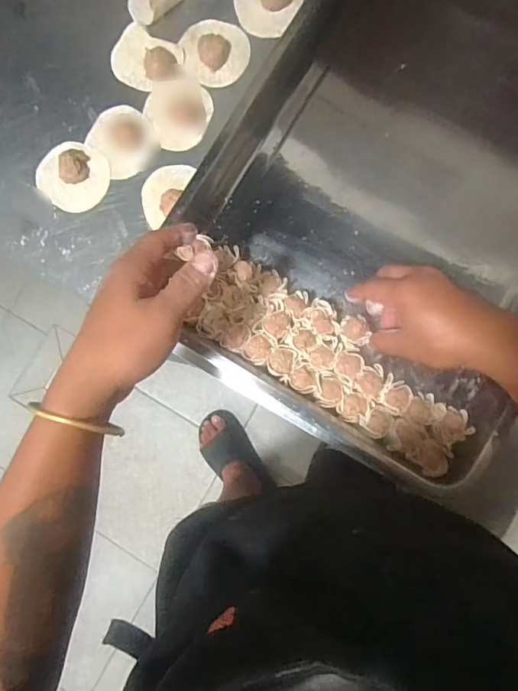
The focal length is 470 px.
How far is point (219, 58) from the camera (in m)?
0.523
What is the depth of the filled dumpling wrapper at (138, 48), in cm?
53.7
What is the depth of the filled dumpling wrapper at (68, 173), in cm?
53.6
